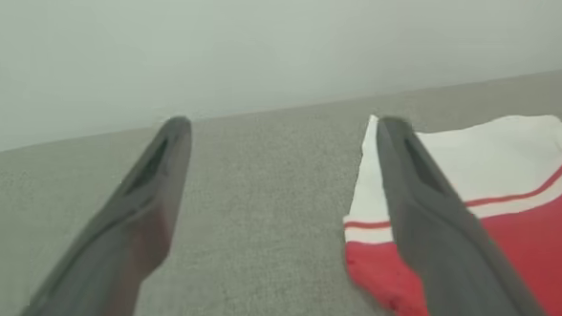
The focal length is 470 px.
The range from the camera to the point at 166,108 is 22.8 inches.
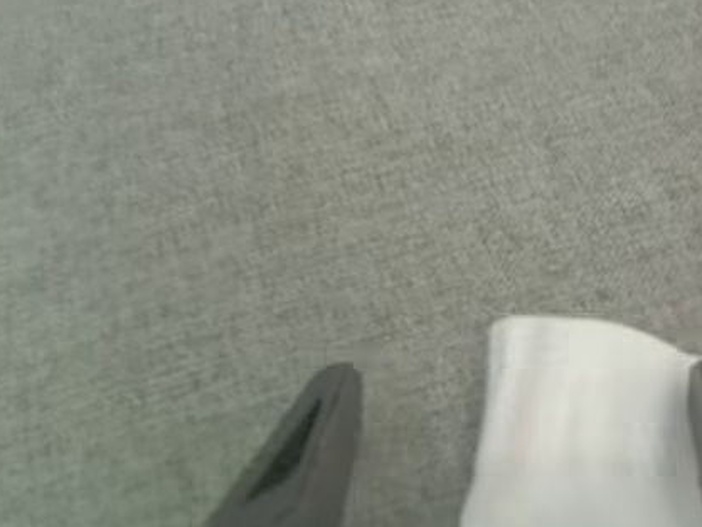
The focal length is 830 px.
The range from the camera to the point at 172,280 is 4.7 inches.
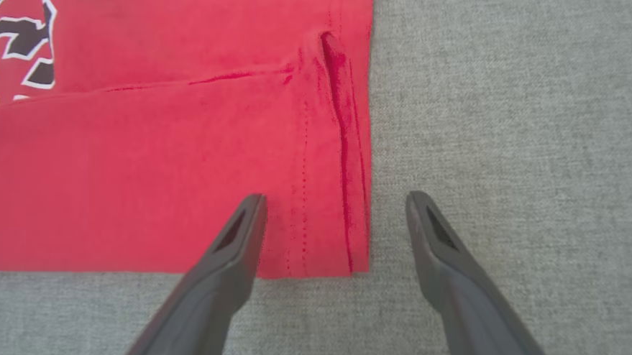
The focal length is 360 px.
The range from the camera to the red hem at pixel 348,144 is 5.1 inches.
